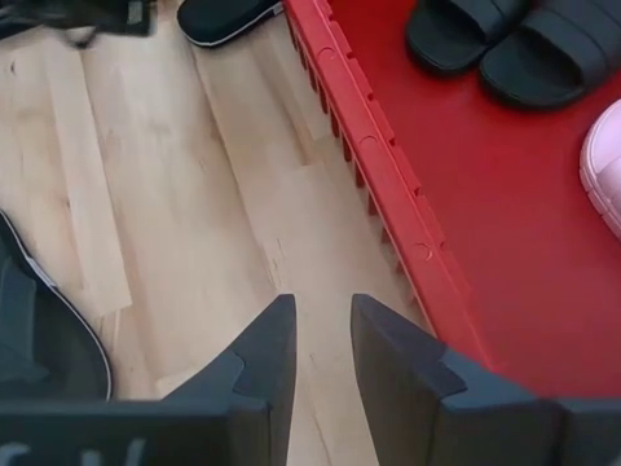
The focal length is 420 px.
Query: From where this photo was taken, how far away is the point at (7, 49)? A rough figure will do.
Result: about 53 cm
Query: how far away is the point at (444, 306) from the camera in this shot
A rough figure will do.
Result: about 20 cm
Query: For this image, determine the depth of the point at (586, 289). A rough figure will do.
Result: about 38 cm
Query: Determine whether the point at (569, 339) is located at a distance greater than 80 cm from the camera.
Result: no
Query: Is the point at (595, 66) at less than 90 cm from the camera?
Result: yes
